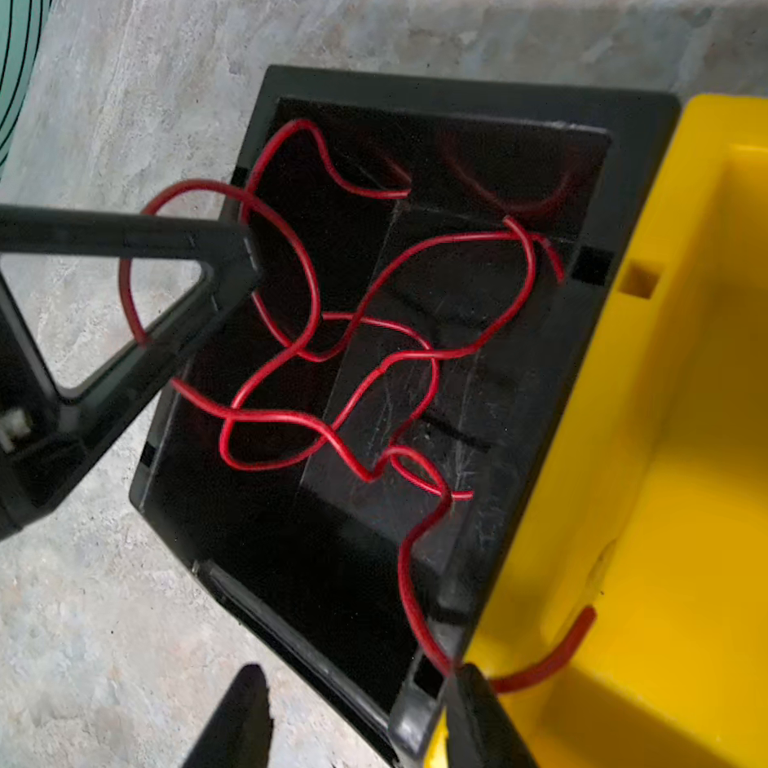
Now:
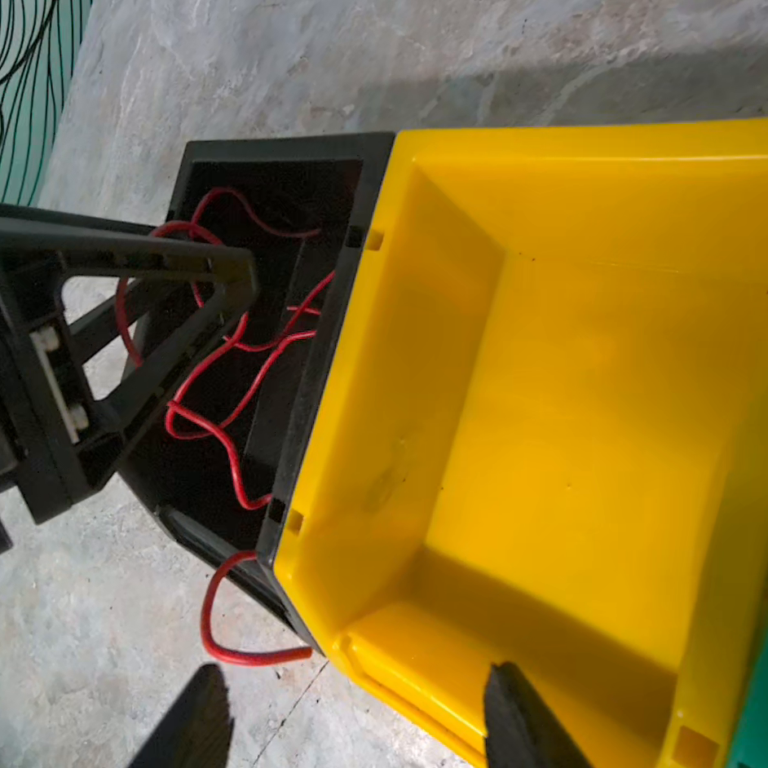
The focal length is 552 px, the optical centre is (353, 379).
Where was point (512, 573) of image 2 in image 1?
[704, 731]
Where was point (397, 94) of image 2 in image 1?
[547, 23]
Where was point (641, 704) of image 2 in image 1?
out of view
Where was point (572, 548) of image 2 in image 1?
out of view
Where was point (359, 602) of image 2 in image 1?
hidden
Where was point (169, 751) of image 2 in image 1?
on the gripper
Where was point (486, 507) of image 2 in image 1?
[667, 632]
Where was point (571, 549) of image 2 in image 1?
out of view
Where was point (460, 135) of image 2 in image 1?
out of view
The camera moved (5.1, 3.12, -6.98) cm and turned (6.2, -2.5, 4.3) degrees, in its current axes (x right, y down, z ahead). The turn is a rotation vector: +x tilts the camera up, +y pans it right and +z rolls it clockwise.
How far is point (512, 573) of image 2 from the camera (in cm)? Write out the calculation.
Same point in image 1: (704, 731)
Lens distortion: small, but non-square pixels can throw off triangulation
Estimated depth: about 20.7 cm
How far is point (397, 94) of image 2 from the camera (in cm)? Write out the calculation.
Same point in image 1: (547, 23)
Lens distortion: small, but non-square pixels can throw off triangulation
Estimated depth: about 28.6 cm
